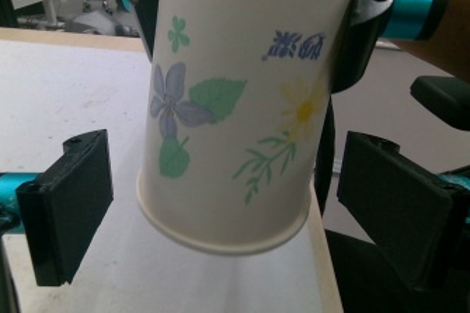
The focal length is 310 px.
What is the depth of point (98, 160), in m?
0.09
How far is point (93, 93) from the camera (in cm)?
35.0
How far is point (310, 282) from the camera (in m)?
0.18
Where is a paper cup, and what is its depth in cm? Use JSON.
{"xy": [244, 56], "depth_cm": 7.2}
